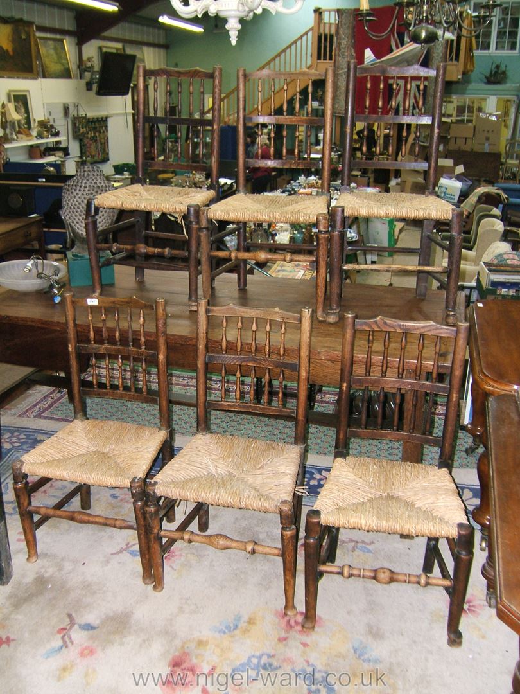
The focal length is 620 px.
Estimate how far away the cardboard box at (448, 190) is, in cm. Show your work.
Edges: (454, 177), (445, 201)
Real size ≈ 17.4 cm
Apparent size = √((454 - 445)² + (201 - 177)²) = 26 px
Distance = focal length × real size / apparent size = 620 × 17.4 / 26 = 414.9 cm
